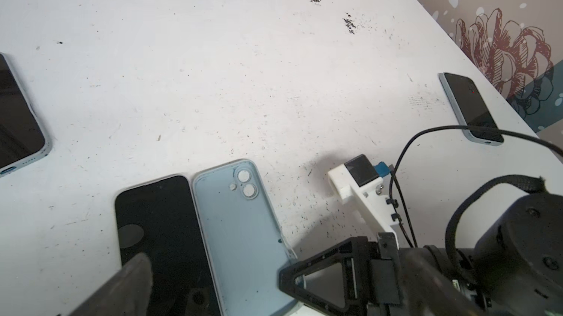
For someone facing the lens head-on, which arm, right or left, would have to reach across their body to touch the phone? Left
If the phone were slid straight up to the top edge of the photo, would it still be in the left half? Yes
